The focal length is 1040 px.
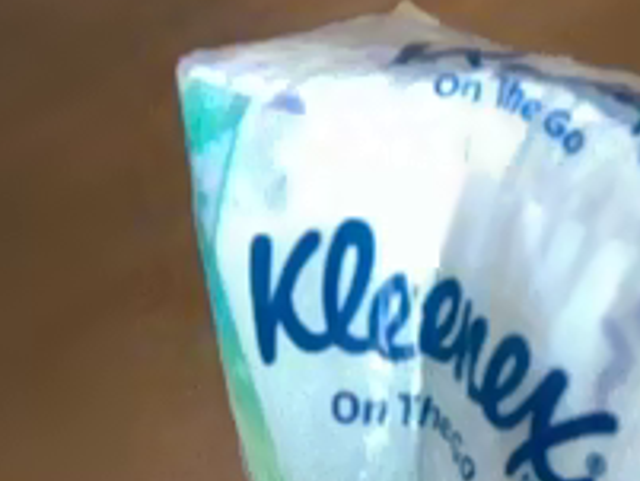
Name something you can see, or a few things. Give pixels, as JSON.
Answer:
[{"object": "tissue pack", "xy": [542, 425]}]

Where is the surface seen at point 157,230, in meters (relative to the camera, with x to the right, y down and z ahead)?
(-0.025, -0.001, 0.180)

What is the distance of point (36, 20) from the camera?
0.18m

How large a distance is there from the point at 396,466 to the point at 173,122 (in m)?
0.11

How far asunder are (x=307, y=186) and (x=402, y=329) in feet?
0.04

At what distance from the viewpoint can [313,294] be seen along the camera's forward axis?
74 mm

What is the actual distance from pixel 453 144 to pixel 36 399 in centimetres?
13.9

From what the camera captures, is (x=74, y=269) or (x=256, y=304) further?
(x=74, y=269)

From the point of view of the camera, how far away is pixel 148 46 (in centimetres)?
17.7

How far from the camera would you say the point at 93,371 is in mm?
187

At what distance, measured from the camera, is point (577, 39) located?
15.1 cm

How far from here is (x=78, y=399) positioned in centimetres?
18.9

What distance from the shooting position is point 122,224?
0.597 ft

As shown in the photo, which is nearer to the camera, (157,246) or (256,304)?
(256,304)

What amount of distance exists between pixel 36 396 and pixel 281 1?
0.08 meters

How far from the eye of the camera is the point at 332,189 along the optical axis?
0.07m

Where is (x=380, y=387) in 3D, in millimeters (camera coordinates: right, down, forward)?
(4, 10, 72)
